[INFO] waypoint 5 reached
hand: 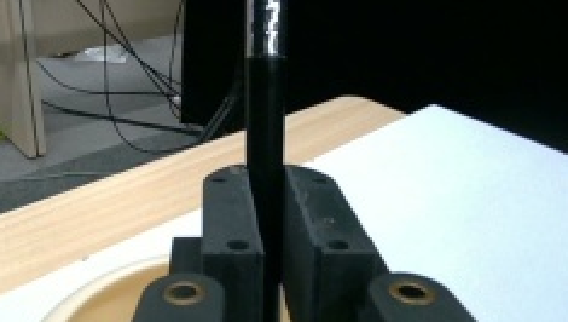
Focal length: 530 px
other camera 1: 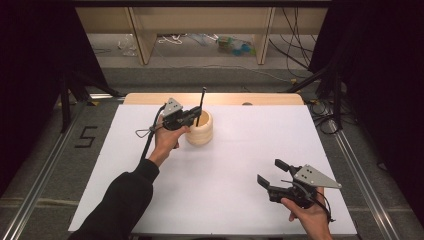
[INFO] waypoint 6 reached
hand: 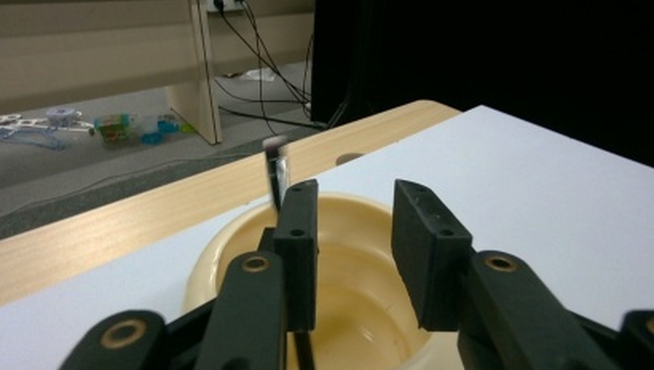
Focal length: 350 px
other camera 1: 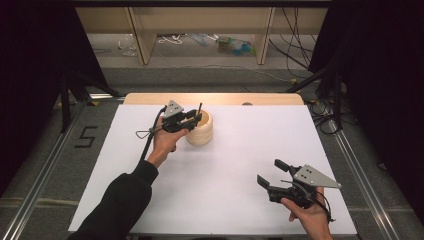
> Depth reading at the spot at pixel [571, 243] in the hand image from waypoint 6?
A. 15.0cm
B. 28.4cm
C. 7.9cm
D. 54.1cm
B
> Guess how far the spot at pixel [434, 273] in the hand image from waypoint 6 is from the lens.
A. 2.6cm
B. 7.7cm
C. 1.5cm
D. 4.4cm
B
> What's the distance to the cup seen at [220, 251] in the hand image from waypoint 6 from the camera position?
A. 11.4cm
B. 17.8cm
A
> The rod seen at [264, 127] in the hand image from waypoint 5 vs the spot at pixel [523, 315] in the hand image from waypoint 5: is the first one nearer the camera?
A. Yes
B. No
A
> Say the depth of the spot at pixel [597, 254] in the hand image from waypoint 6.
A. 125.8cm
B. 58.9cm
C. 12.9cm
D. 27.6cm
D
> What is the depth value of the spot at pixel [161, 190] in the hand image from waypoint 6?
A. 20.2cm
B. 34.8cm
B
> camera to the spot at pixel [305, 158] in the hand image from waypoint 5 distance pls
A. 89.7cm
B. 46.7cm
B
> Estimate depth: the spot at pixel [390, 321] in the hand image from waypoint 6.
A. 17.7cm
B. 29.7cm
A
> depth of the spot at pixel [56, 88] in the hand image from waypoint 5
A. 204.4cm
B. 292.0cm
A
